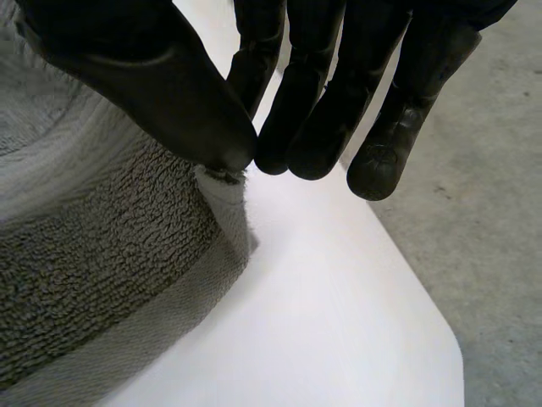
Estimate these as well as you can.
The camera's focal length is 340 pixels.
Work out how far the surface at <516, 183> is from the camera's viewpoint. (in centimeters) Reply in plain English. From the lens, the surface at <516, 183> is about 46.2 centimeters away.
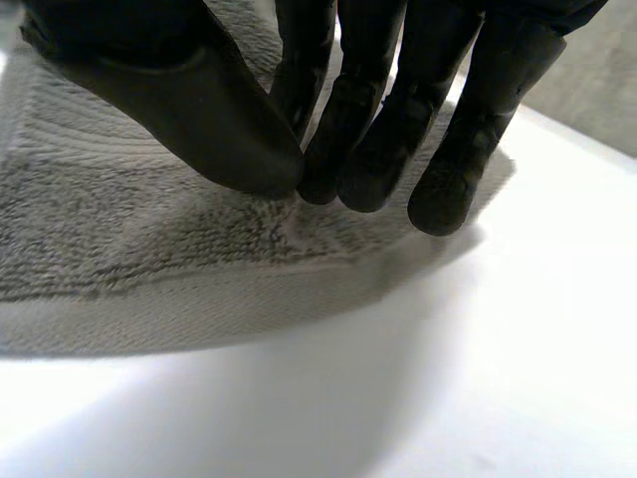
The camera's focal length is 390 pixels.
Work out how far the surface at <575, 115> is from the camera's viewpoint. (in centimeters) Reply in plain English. From the lens, the surface at <575, 115> is about 62.5 centimeters away.
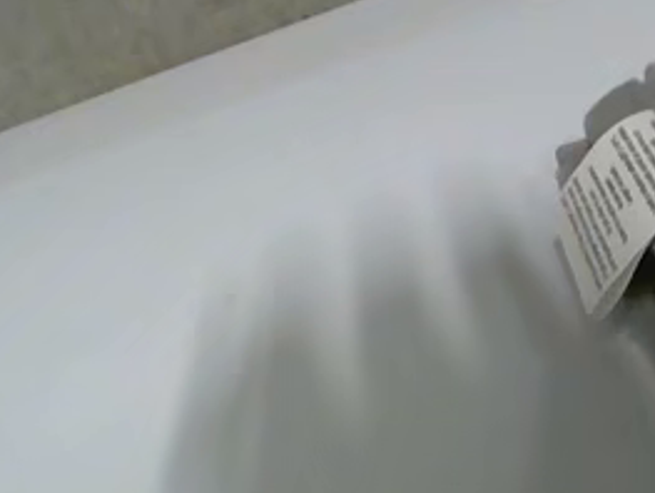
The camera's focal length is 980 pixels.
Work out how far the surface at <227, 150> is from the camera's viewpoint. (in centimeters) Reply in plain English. From the lens, the surface at <227, 150> is about 42.1 centimeters away.
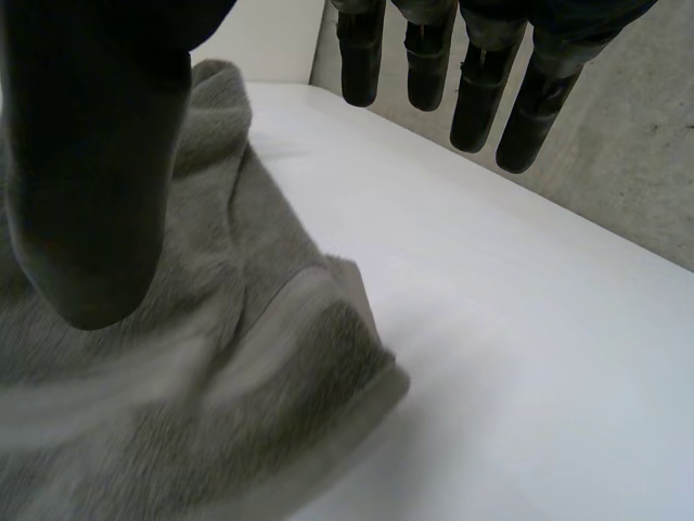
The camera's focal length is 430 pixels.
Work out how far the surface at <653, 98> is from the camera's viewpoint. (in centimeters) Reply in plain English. From the lens, the surface at <653, 98> is about 57.6 centimeters away.
